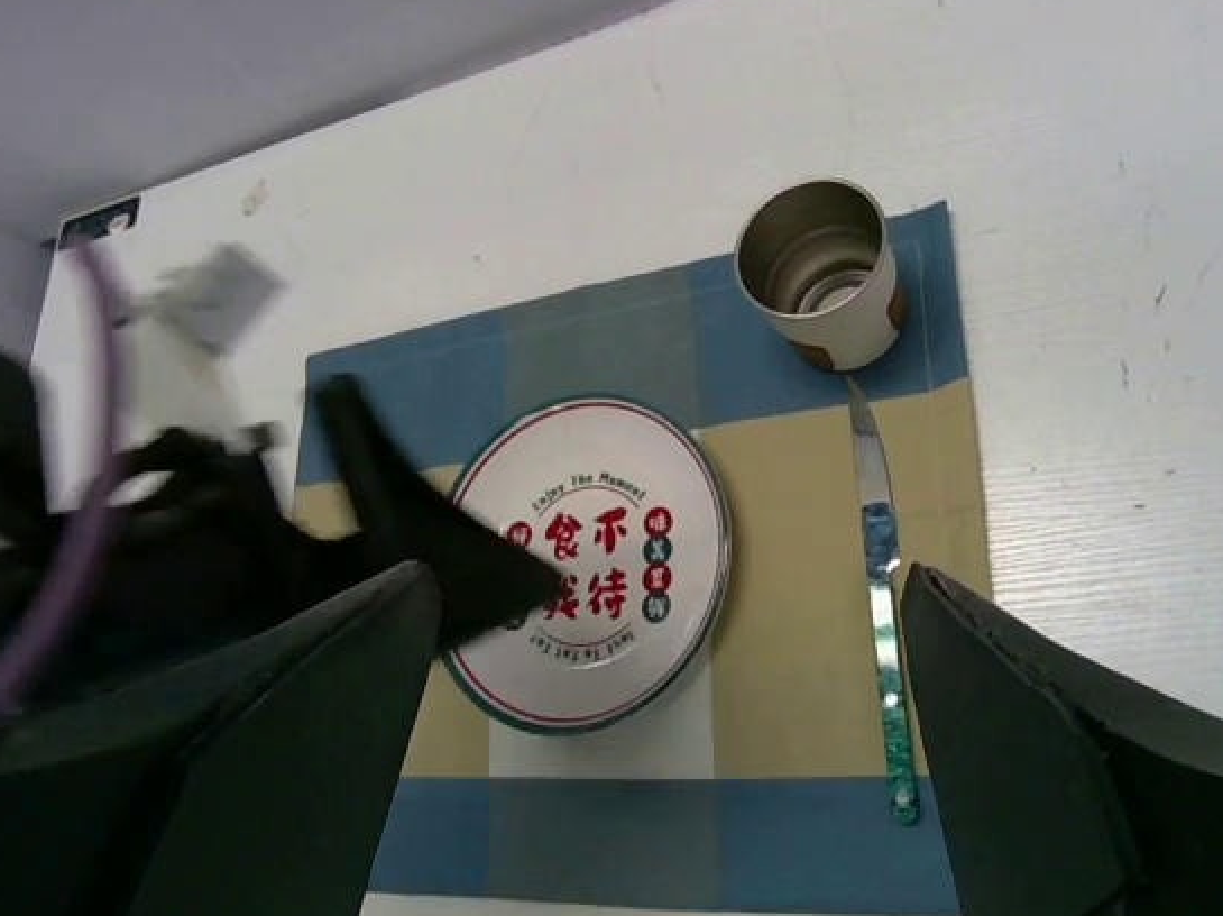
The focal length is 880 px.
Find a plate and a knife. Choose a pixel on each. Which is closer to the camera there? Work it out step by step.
Plate: at (593, 483), depth ≈ 53.5 cm
Knife: at (876, 501), depth ≈ 46.8 cm
Compare the depths: 46.8 < 53.5
Closer: knife
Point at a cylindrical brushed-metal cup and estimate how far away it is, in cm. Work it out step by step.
Position in the image: (817, 270)
Edge pixels: (794, 188), (844, 370)
Size in the image = √((844 - 794)² + (370 - 188)²) = 189 px
Physical size ≈ 9.9 cm
Distance = focal length · physical size / size in the image = 880 · 9.9 / 189 = 46.1 cm
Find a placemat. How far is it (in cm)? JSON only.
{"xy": [737, 798], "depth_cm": 45.2}
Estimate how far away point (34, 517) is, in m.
0.23
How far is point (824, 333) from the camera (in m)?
0.44
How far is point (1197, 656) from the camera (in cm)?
39.3
